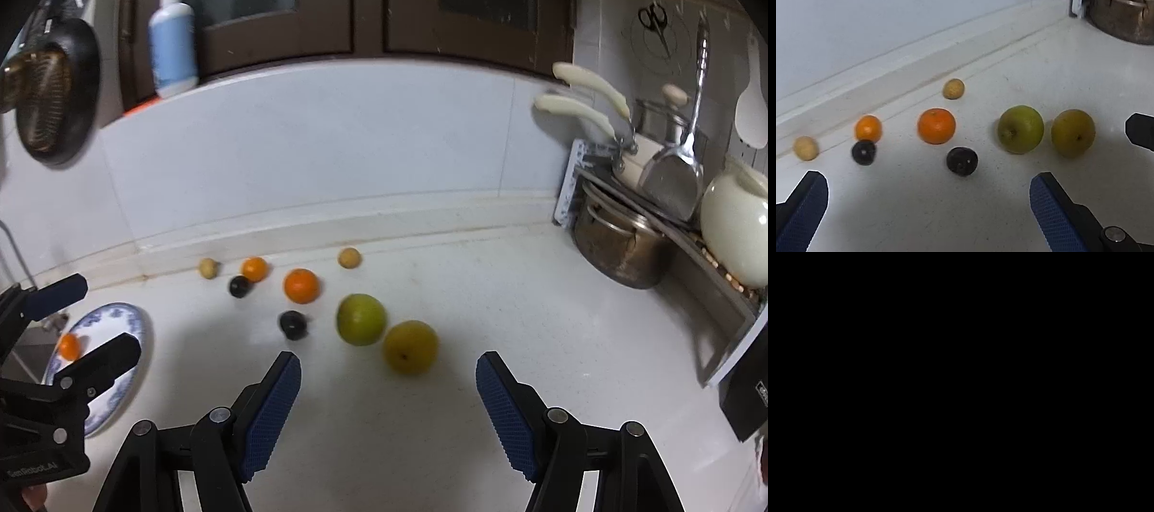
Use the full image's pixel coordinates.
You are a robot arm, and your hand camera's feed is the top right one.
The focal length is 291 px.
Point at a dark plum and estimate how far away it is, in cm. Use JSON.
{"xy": [961, 160], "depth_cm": 26.7}
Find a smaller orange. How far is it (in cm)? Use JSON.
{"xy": [869, 129], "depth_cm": 31.3}
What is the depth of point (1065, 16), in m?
0.562
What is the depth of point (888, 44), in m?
0.365
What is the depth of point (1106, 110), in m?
0.326
